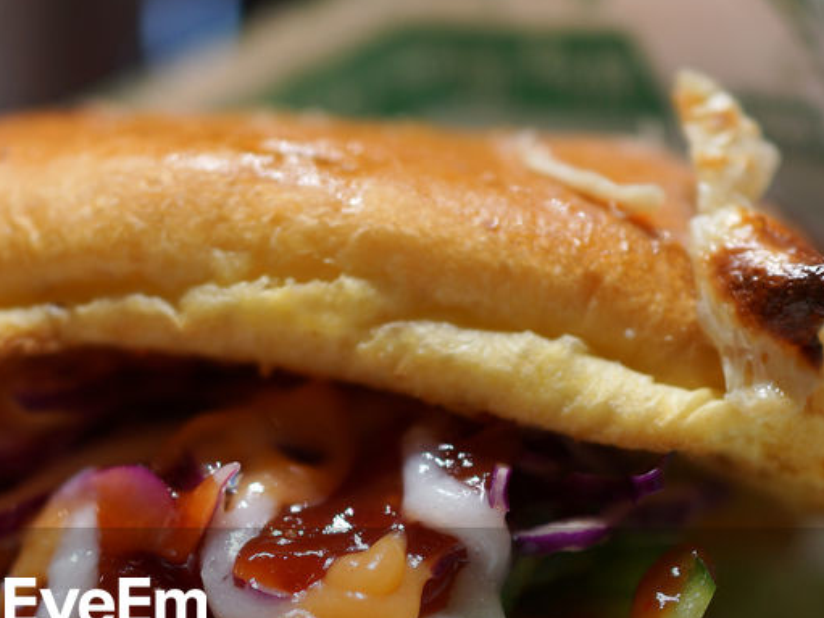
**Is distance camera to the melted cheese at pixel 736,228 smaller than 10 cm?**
no

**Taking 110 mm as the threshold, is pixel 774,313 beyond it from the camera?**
yes

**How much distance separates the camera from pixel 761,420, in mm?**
about 161 mm

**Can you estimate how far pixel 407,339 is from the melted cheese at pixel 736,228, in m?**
about 0.029 m

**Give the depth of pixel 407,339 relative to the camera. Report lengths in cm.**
about 15.8 cm

